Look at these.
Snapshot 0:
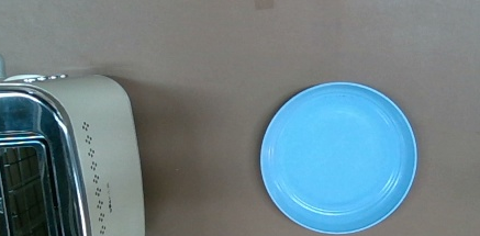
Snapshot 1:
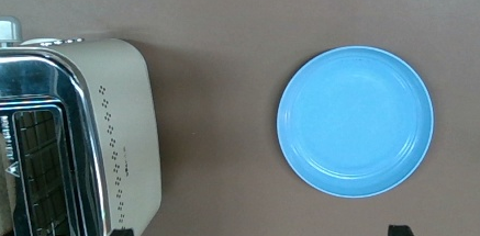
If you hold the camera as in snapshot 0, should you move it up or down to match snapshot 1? down
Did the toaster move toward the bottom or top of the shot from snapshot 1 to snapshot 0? bottom
